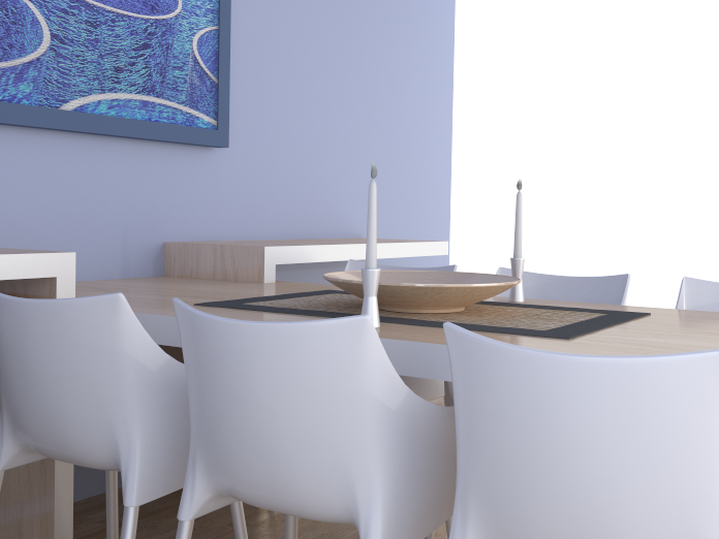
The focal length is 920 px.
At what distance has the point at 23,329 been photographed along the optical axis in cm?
189

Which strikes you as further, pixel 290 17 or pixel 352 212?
pixel 352 212

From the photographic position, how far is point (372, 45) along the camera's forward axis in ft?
14.3

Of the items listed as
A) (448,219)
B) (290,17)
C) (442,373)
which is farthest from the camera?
(448,219)

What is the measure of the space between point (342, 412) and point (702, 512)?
59cm

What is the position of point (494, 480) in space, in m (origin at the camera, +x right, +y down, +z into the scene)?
(0.20, 0.32, 1.38)

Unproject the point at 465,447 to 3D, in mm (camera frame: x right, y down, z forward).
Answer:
(164, 276, 1421)

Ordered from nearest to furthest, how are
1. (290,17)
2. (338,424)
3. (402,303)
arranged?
1. (338,424)
2. (402,303)
3. (290,17)

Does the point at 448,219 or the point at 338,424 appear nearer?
the point at 338,424

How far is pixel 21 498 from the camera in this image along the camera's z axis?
248cm

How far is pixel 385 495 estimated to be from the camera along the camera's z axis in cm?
156

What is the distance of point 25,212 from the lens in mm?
2819

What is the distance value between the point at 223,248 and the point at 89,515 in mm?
949

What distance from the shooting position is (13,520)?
250 cm

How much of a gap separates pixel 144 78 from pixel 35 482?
1365 mm

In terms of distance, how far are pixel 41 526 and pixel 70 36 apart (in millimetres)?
1440

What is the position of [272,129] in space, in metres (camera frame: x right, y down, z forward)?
(-0.36, -0.58, 3.77)

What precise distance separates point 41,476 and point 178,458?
2.19 feet

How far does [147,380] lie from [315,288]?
1067 mm

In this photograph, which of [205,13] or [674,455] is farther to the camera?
[205,13]

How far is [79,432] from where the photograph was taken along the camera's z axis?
1.90 m

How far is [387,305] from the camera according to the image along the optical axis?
220cm

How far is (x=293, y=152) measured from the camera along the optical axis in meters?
3.90
